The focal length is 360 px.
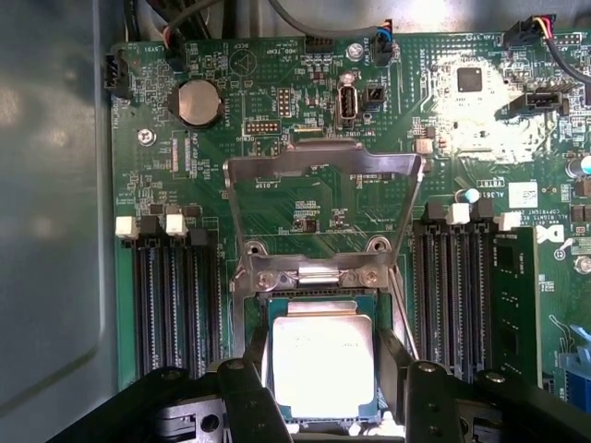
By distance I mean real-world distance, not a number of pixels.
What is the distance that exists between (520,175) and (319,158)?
0.368 ft

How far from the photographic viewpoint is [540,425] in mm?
76

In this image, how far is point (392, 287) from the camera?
16.0 centimetres

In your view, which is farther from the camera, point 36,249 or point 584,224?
point 584,224

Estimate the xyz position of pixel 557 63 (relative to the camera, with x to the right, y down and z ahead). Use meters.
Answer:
(0.111, -0.069, 0.153)

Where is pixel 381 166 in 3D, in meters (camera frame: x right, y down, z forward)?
(0.027, -0.018, 0.112)

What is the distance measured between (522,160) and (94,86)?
0.19m

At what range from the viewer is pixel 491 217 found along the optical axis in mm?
146

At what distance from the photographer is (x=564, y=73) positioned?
164 mm

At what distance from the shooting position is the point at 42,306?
0.12 metres

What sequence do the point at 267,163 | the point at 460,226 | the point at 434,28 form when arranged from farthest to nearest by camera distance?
the point at 434,28
the point at 460,226
the point at 267,163

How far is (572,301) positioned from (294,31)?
182 millimetres

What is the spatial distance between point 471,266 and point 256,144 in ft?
0.36

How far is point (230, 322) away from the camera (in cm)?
16.2

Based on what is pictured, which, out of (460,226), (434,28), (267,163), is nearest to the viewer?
(267,163)

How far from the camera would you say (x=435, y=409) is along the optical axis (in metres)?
0.08

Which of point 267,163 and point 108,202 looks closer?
point 267,163

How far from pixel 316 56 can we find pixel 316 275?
9.9 cm

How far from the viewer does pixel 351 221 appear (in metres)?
0.16

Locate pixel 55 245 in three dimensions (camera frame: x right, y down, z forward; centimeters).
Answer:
(-8.5, 0.7, 12.8)

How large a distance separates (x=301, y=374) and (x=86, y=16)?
0.571 feet

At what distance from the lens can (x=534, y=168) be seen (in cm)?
16.4
